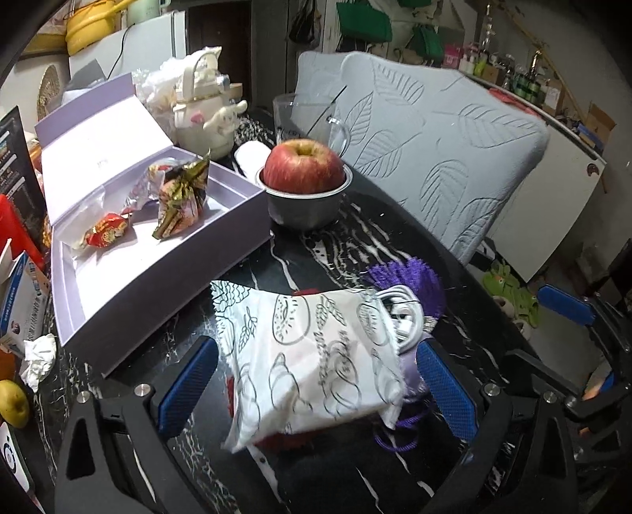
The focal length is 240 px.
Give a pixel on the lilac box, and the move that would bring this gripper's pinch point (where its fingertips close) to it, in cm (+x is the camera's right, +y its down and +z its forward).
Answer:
[158, 285], offset (-11.8, -2.2, 2.6)

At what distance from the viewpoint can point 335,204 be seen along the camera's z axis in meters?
0.23

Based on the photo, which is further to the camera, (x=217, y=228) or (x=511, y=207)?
(x=511, y=207)

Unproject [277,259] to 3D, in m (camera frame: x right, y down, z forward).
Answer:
(-0.035, -0.007, 0.229)

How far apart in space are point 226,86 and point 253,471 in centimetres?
45.7

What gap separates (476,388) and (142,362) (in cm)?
22.0

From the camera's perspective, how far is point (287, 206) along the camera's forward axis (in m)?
0.22

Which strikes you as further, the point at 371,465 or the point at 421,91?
the point at 421,91

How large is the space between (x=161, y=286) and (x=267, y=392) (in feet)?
0.42

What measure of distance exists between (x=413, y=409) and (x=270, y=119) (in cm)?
63.2

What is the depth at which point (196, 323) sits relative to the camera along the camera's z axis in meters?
0.18

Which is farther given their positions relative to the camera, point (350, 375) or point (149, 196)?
point (149, 196)

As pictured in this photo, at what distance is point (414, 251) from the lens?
24.8 centimetres

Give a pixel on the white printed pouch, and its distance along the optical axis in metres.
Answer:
[312, 356], 0.092 metres

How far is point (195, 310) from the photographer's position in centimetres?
18.8

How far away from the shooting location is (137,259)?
215 millimetres

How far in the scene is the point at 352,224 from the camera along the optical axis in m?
0.27

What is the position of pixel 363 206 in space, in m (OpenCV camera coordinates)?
(0.060, -0.075, 0.292)

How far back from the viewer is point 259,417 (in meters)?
0.08
